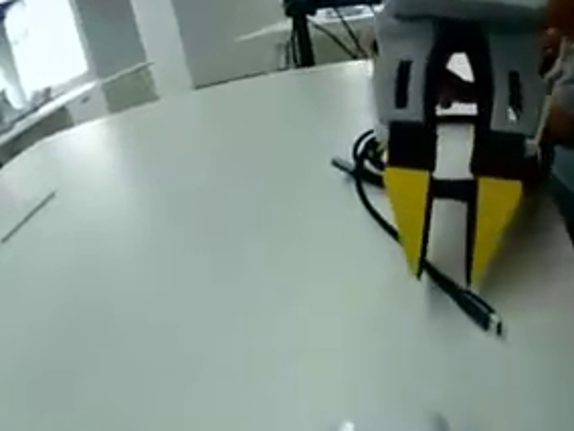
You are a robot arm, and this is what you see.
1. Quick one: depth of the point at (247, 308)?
22.0 centimeters
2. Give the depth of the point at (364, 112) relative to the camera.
45.6 centimeters
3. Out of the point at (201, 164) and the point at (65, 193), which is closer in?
the point at (201, 164)
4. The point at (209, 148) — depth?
47.5 centimeters
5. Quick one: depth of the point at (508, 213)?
16.6 centimeters
